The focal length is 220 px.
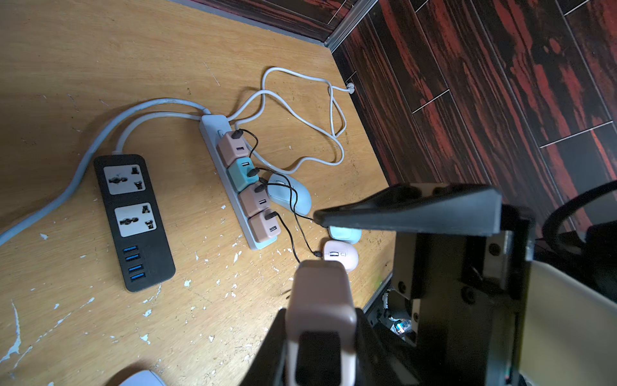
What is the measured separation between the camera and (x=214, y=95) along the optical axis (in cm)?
41.8

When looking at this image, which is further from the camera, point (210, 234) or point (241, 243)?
point (241, 243)

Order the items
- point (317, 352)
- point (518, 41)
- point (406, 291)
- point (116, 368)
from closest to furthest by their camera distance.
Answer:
point (317, 352)
point (406, 291)
point (116, 368)
point (518, 41)

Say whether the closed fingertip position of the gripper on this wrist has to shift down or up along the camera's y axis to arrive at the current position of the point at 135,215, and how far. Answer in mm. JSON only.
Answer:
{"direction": "up", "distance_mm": 27}

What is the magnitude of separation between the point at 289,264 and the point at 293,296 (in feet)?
1.15

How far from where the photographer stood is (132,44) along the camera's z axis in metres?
0.35

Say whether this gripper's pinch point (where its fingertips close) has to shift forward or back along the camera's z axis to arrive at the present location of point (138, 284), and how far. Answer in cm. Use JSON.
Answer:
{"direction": "forward", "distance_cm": 15.5}

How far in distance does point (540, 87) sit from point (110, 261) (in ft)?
2.82

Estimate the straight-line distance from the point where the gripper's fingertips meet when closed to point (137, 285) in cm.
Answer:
26.2

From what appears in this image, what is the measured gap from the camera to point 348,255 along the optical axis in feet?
1.56

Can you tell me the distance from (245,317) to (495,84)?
2.441 feet

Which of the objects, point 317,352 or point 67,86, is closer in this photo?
point 317,352

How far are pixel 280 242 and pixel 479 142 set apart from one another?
592mm

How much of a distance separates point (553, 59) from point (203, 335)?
841 millimetres

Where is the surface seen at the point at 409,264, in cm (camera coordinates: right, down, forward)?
(6.2, 4.2, 14.2)

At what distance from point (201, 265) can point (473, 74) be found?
74.7 centimetres

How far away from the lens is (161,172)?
323 millimetres

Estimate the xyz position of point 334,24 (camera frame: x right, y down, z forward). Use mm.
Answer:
(60, -535, 723)

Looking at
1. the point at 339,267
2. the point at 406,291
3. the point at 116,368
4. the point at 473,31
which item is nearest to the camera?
the point at 339,267

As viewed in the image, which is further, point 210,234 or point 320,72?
point 320,72

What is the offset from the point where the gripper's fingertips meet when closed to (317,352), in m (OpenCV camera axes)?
(0.000, -0.002, -0.024)

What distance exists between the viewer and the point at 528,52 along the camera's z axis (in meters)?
0.50

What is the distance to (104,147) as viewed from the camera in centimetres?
28.8

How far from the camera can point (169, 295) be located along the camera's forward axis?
0.29 meters

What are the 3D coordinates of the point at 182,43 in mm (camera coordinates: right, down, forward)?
(-251, -267, 406)

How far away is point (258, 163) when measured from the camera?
0.44m

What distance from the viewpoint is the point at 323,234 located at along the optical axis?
0.49 m
